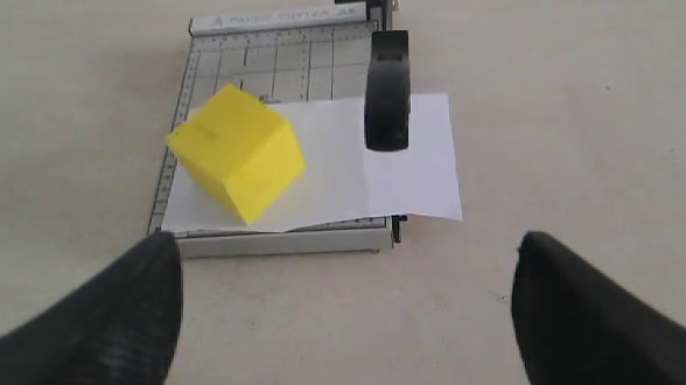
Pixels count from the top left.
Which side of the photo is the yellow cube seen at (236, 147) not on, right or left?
right

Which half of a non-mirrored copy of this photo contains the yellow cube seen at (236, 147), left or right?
left

